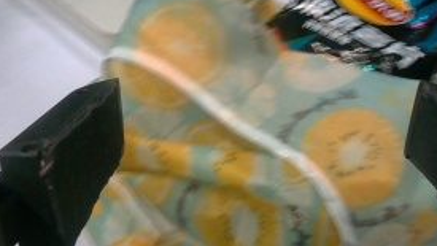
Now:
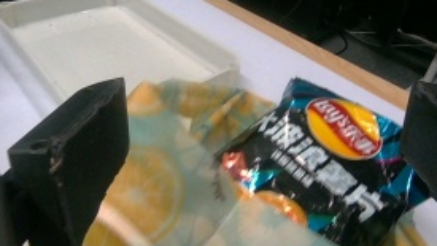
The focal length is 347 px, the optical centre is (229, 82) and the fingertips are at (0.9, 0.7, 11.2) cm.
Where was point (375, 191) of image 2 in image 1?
[412, 45]
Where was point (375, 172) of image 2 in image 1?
[409, 33]
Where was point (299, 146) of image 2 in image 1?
[331, 14]
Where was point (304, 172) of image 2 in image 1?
[339, 33]
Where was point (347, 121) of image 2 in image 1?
out of view
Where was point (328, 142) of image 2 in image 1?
[359, 11]
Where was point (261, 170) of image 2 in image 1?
[297, 38]
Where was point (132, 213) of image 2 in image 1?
[180, 61]
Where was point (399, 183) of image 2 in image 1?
[435, 37]
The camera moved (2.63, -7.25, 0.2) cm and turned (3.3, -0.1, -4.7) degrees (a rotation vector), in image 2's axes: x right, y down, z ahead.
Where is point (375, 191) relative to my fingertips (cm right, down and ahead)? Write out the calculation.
In image 1: (412, 45)
Lens distortion: small
Corrected for the turn = (412, 45) rotated by (-3.3, 0.1, 4.7) degrees = (414, 80)
Shift in y = 80 - 191 = -111 px
Pixels from centre = 80 - 82 = -2 px
Depth = (focal length * move down - pixels from centre * move ahead) / shift = (347 * (-7.25) - (-2) * 0.2) / (-111) = (-2515.75 - (-0.4)) / (-111) = -2515.35 / (-111) = 22.7 cm
Right of the camera = (x - centre x) * depth / focal length = (375 - 229) * 22.7 / 347 = 9.6 cm
Down from the camera = (y - centre y) * depth / focal length = (191 - 82) * 22.7 / 347 = 7.1 cm
From the fingertips = (right, down, depth) - fingertips = (9.6, 7.1, 22.7) - (0.9, 0.7, 11.2) = (8.7, 6.4, 11.5) cm
Between the fingers? no
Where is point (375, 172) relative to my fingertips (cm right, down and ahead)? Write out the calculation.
In image 1: (409, 33)
Lens distortion: small
Corrected for the turn = (409, 33) rotated by (-3.3, 0.1, 4.7) degrees = (411, 68)
Shift in y = 68 - 172 = -104 px
Pixels from centre = 68 - 82 = -14 px
Depth = (focal length * move down - pixels from centre * move ahead) / shift = (347 * (-7.25) - (-14) * 0.2) / (-104) = (-2515.75 - (-2.8)) / (-104) = -2512.95 / (-104) = 24.2 cm
Right of the camera = (x - centre x) * depth / focal length = (375 - 229) * 24.2 / 347 = 10.2 cm
Down from the camera = (y - centre y) * depth / focal length = (172 - 82) * 24.2 / 347 = 6.3 cm
From the fingertips = (right, down, depth) - fingertips = (10.2, 6.3, 24.2) - (0.9, 0.7, 11.2) = (9.3, 5.6, 13.0) cm
Between the fingers? no
